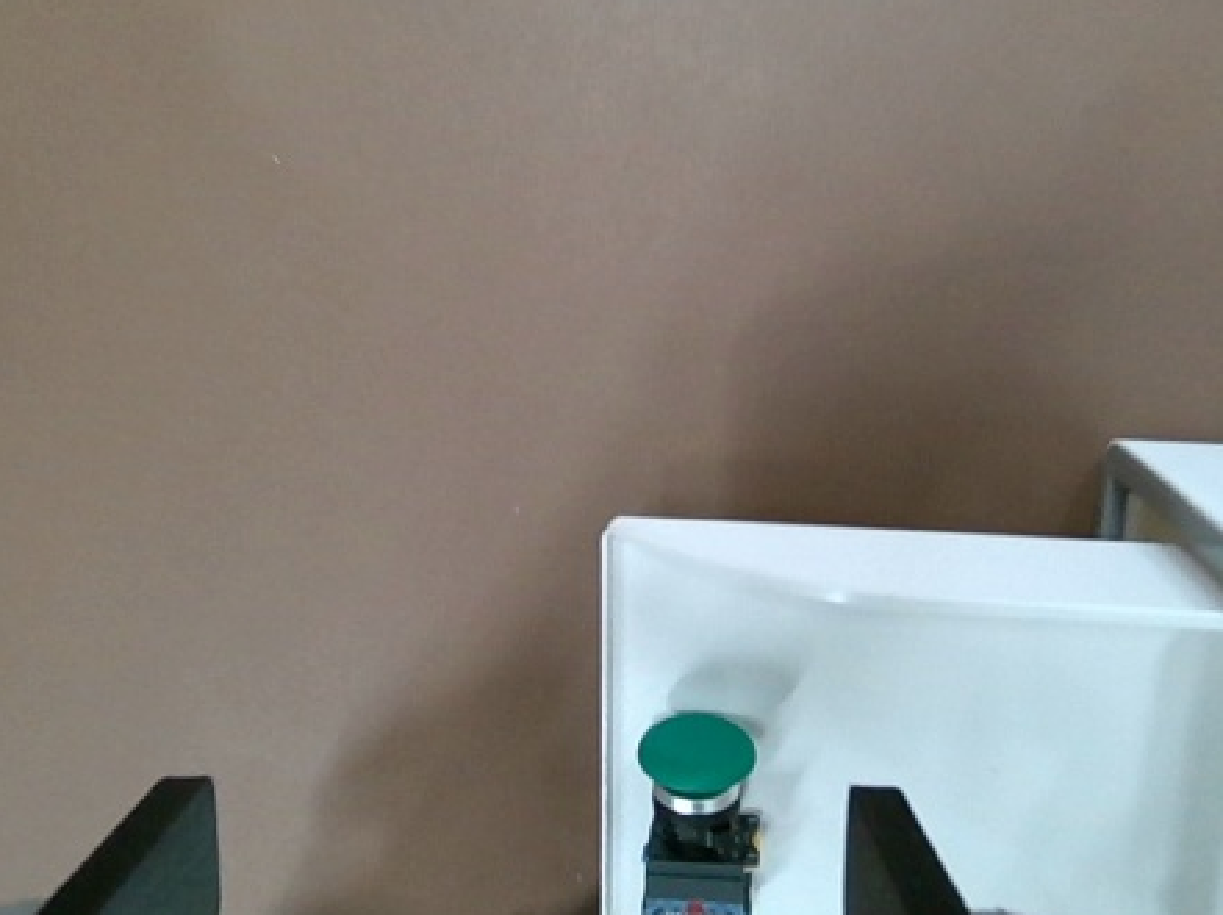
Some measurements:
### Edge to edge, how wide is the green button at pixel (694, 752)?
The green button at pixel (694, 752) is roughly 3.8 centimeters across.

